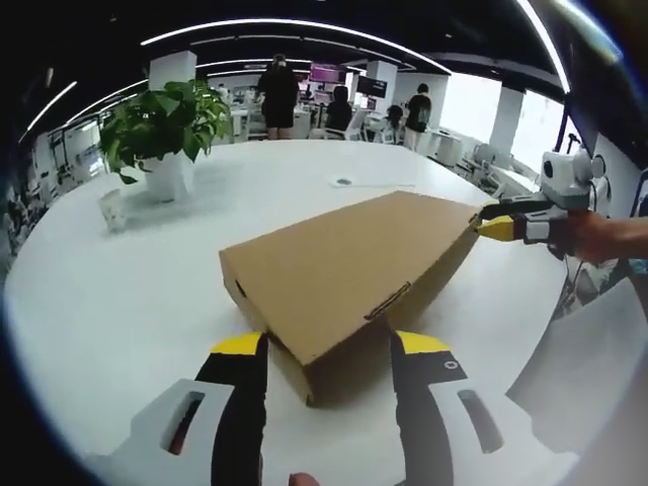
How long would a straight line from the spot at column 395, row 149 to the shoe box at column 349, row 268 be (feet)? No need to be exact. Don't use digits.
Four feet
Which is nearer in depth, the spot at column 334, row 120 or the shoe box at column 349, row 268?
The shoe box at column 349, row 268
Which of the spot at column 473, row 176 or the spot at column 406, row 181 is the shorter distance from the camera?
The spot at column 406, row 181
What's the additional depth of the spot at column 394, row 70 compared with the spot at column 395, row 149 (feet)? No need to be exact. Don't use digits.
Twelve feet
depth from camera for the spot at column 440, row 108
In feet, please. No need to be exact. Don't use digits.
Fifteen feet
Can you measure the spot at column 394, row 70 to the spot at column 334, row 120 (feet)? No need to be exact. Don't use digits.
Sixteen feet
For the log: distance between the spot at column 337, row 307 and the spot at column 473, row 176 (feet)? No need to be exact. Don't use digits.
Seventeen feet
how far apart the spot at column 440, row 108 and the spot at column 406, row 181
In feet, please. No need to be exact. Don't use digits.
Nineteen feet
